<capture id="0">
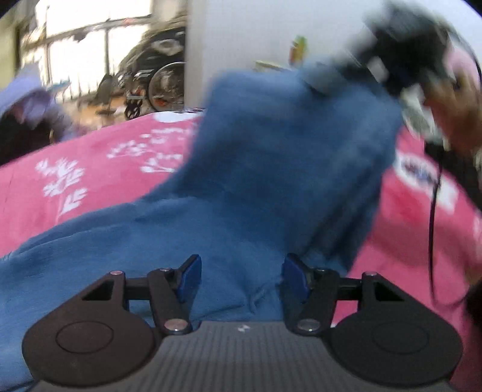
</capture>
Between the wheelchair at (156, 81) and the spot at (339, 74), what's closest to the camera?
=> The spot at (339, 74), it seems.
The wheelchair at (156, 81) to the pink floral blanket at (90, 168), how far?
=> The distance is about 1.656 metres.
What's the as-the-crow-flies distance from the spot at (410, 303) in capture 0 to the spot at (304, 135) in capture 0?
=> Straight line: 0.124 metres.
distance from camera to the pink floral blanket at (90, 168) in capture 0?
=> It's 0.276 metres away.
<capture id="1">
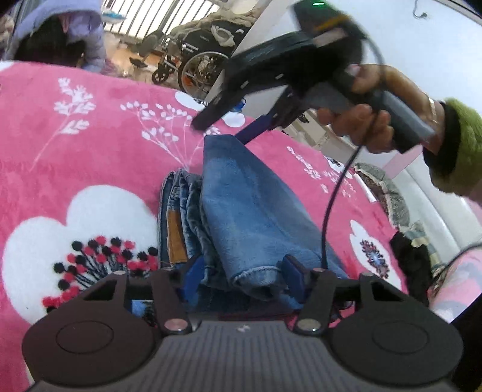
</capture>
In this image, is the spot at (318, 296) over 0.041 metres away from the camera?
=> yes
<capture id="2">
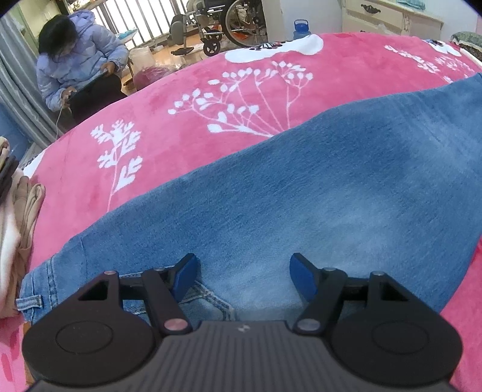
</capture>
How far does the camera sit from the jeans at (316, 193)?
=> 0.158 metres, roughly.
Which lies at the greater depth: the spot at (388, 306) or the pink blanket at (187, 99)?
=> I think the pink blanket at (187, 99).
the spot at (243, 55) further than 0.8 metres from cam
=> no
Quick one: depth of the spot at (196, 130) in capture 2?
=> It's 0.242 metres away.
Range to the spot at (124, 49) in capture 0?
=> The depth is 1.939 metres.
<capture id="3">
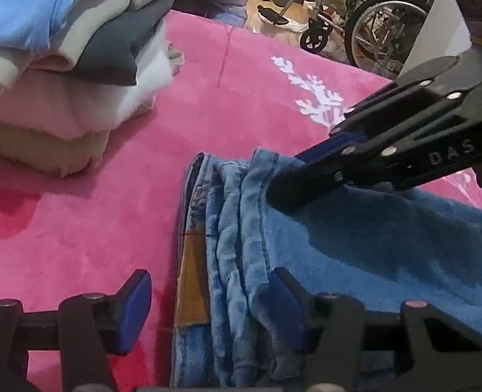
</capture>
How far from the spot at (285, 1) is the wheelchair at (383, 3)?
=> Around 0.509 metres, point to point.
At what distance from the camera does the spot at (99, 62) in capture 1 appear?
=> Estimated at 0.736 metres.
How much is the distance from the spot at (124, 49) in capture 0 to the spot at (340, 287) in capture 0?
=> Looks like 3.043 metres.
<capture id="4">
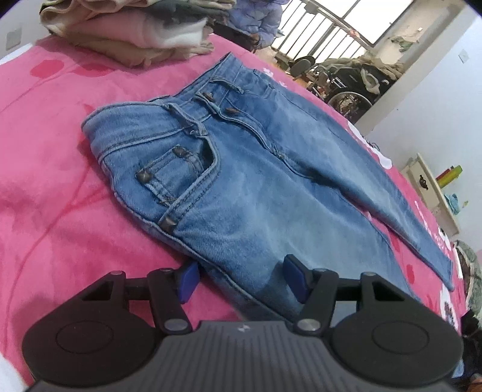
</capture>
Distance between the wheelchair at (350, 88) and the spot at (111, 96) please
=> roughly 1.891 metres
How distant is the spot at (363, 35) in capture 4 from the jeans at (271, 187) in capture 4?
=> It comes to 3.100 metres.
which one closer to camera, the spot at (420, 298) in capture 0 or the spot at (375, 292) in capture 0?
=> the spot at (375, 292) in capture 0
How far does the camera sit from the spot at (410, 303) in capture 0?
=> Around 0.059 metres.
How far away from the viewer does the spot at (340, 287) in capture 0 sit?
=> It's roughly 0.087 metres from the lens.
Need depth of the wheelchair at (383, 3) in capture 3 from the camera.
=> Looks like 1.616 metres.
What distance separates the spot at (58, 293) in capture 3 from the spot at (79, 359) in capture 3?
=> I'd say 0.124 metres.
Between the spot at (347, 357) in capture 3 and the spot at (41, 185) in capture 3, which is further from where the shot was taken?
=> I'd go with the spot at (41, 185) in capture 3.
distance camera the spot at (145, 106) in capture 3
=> Its depth is about 0.298 metres.
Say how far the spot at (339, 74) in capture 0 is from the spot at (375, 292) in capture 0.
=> That's roughly 0.141 metres.
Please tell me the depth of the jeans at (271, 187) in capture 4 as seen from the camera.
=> It's about 0.208 metres away.
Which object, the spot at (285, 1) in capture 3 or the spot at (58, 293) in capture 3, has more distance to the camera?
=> I'd go with the spot at (285, 1) in capture 3.
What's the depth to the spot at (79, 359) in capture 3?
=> The depth is 0.070 metres.
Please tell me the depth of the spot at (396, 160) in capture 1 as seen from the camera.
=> About 1.099 metres from the camera.
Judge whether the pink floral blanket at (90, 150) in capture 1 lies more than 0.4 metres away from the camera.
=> no
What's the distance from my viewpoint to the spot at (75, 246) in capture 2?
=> Roughly 0.157 metres from the viewpoint.
